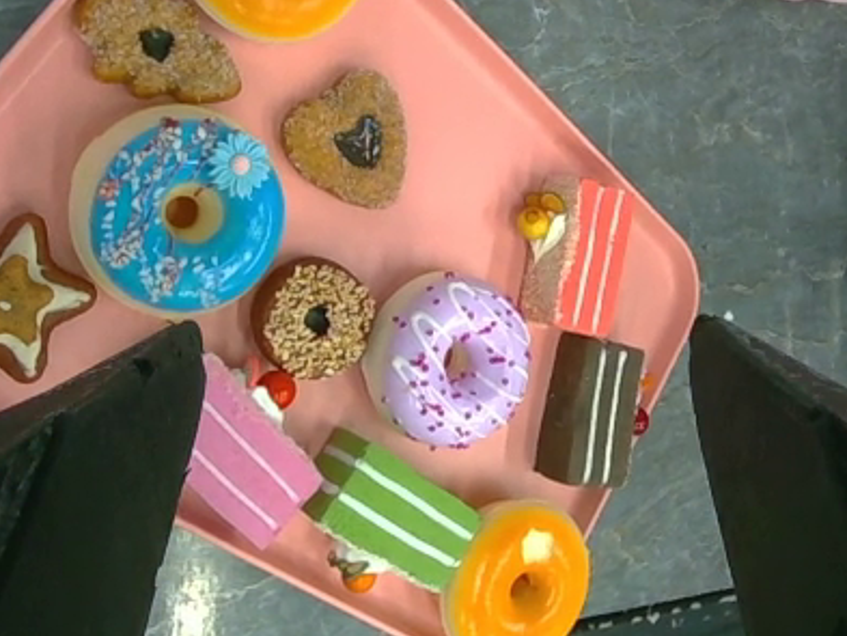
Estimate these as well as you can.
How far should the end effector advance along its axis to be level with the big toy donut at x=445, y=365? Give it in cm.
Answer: 9.6 cm.
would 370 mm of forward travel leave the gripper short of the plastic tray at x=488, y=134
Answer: Nope.
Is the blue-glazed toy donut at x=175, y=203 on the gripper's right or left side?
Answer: Left.
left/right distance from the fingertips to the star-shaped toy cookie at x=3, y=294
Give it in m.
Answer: 0.134 m left.
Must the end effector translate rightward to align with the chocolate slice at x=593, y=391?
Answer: Yep.
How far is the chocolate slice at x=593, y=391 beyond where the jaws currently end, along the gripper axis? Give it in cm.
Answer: 10.6 cm.
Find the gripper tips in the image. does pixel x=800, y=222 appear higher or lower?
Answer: Higher.
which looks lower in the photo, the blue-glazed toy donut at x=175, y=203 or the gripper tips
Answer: The gripper tips.
